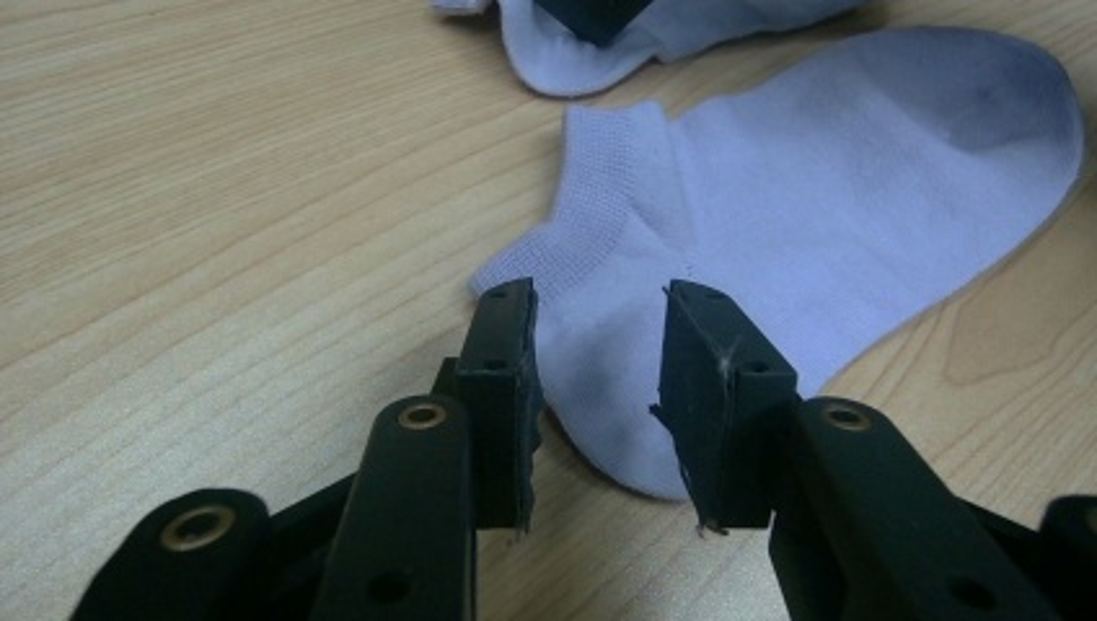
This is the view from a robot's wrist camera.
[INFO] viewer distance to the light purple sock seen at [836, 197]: 154 millimeters
